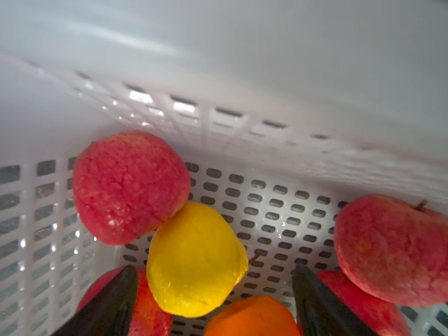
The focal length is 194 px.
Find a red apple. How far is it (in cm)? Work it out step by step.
Pixel: (130, 188)
Endpoints: (104, 137), (153, 230)
Size in pixels = √((153 − 104)² + (230 − 137)²) = 105 px
Physical size ≈ 4.5 cm
Distance from the camera = focal length × physical size / size in pixels = 194 × 4.5 / 105 = 8.3 cm
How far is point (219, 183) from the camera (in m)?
0.133
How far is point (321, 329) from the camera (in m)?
0.073
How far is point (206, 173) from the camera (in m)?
0.131
